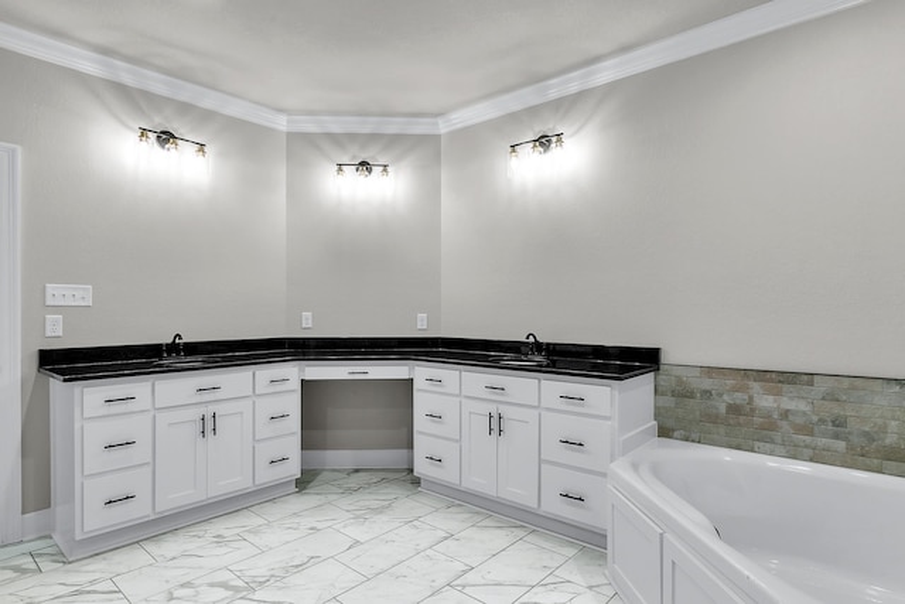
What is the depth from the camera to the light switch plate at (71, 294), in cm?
294.9
